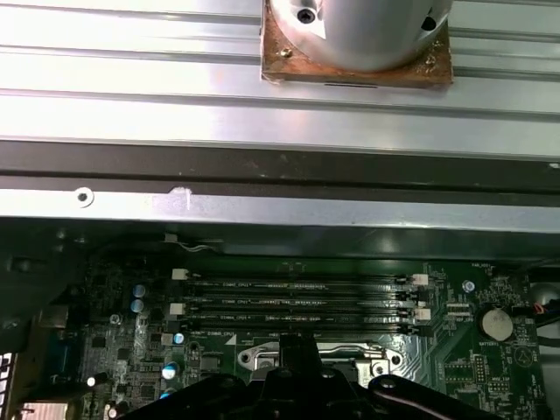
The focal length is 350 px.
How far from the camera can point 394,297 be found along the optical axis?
0.222 m

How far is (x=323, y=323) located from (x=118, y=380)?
0.129 metres

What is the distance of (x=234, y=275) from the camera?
223mm

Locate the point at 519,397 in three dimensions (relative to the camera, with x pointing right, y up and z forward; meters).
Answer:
(0.152, -0.116, 0.216)

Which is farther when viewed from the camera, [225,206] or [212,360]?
[212,360]

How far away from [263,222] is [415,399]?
69 mm

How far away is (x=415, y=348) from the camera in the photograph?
0.220m

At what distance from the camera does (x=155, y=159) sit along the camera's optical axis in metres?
0.083

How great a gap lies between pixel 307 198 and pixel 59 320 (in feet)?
0.585

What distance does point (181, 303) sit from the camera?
202mm

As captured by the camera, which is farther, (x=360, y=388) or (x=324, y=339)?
(x=324, y=339)

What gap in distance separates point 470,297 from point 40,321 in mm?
262

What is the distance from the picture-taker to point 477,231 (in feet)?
0.282

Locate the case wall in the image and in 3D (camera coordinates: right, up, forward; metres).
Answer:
(280, 206), at (0.001, 0.002, 0.083)

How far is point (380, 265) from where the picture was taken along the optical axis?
223 millimetres

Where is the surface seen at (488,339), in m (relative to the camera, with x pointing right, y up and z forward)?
(0.136, -0.082, 0.223)

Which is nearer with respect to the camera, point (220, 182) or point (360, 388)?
point (220, 182)

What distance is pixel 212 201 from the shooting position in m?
0.082
